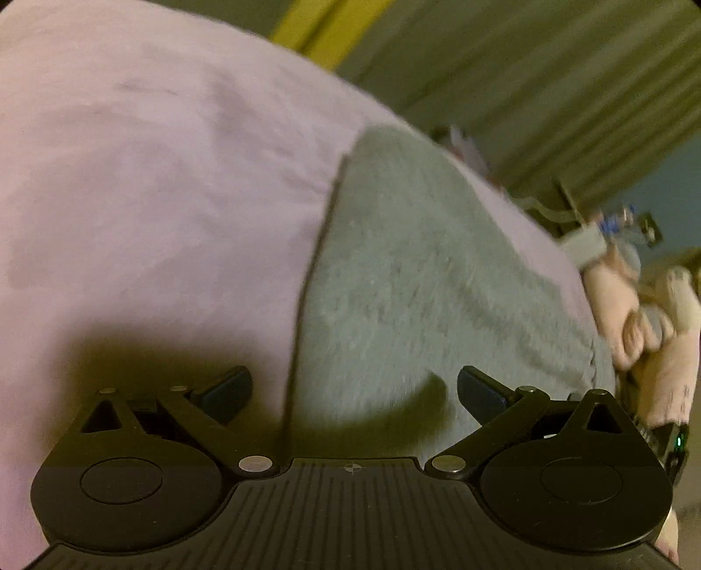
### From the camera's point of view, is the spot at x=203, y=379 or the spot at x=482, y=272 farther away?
spot at x=482, y=272

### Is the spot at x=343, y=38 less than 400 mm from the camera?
no

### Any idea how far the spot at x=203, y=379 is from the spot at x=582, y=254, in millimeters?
1305

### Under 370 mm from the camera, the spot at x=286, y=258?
yes

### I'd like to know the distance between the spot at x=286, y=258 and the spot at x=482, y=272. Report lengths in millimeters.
146

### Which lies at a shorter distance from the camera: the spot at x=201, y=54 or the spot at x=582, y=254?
spot at x=201, y=54

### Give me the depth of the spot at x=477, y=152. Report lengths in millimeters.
1089

